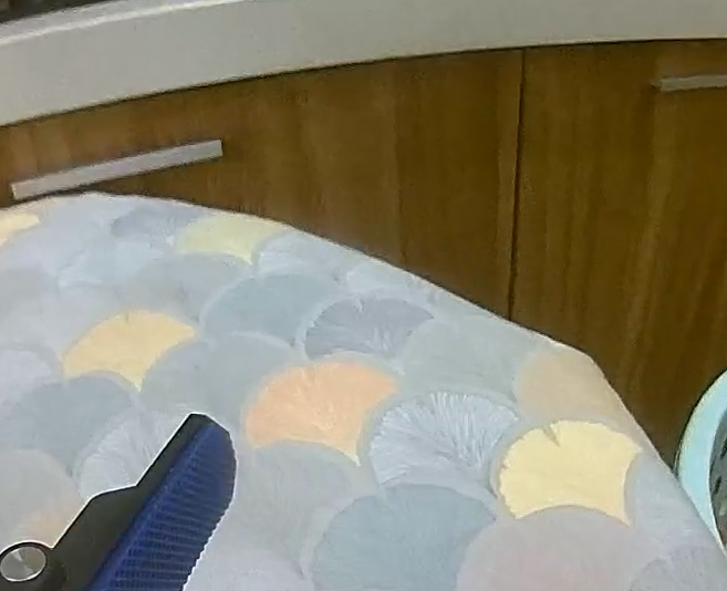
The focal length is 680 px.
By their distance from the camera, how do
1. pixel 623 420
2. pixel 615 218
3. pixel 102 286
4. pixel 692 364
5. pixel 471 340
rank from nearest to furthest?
1. pixel 623 420
2. pixel 471 340
3. pixel 102 286
4. pixel 615 218
5. pixel 692 364

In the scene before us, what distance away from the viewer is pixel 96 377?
0.266m

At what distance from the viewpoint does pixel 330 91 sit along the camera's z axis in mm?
440

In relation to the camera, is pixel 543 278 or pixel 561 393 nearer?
pixel 561 393

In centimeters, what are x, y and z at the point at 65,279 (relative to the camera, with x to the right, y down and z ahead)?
(-15.3, -0.5, 32.4)

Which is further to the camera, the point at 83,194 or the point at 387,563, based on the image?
the point at 83,194

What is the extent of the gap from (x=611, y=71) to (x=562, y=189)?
4.26 inches

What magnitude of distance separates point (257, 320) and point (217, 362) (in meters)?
0.031

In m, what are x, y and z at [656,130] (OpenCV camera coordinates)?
(0.256, -0.145, 0.547)

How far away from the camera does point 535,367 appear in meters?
0.264

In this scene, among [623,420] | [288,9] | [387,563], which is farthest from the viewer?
[288,9]

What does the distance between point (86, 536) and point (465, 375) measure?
0.190 metres

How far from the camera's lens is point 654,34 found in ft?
1.580

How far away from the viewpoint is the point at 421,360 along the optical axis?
27.0cm

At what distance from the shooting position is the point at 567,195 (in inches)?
21.75

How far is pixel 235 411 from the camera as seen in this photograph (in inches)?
9.80

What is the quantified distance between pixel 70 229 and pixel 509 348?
25.0 cm

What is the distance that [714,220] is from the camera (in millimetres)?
634

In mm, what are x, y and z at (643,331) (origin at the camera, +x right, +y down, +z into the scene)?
(296, 42, 681)

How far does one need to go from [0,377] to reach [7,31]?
0.232 m

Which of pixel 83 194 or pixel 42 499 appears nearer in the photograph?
pixel 42 499

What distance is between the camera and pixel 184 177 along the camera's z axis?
17.20 inches

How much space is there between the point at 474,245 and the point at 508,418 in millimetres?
322
